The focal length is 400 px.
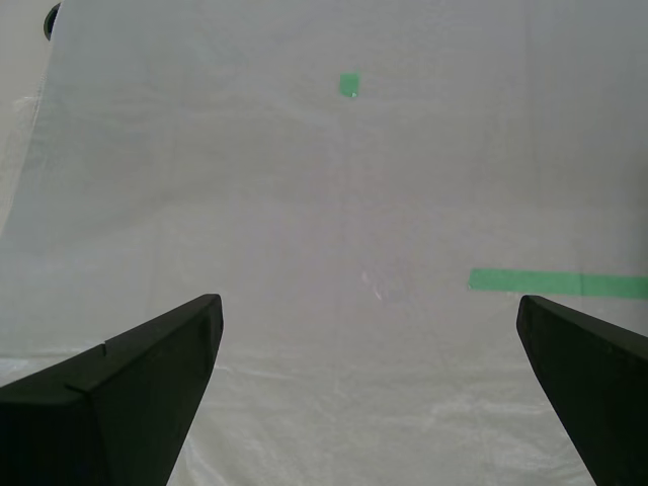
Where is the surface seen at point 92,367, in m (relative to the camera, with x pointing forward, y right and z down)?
(0.065, -0.040, 0.020)

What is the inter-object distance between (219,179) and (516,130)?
0.252 m

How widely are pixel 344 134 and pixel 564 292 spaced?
0.213 metres

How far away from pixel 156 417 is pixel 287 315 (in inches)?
9.07

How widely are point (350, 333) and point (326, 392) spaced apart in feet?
0.150

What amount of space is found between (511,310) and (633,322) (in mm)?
88

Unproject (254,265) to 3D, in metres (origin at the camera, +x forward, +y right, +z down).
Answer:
(0.316, -0.062, 0.015)

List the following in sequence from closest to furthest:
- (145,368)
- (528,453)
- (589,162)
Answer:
(145,368)
(528,453)
(589,162)

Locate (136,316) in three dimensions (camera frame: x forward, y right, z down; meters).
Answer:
(0.313, -0.155, 0.055)

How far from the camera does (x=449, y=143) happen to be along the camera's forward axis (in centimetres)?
33.0

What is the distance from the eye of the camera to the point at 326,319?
30.2cm

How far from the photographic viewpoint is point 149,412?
0.073m

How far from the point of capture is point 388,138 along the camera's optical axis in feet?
1.097

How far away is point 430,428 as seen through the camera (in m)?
0.278

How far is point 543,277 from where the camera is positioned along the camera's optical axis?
0.300 meters

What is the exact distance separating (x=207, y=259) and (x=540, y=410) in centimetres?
27.1

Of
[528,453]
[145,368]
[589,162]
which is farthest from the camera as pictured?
[589,162]

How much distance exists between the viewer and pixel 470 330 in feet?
0.962

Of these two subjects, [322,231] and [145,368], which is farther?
[322,231]

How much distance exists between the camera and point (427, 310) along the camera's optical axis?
0.980ft

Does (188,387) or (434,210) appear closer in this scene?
(188,387)

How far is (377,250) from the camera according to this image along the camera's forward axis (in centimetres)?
31.2
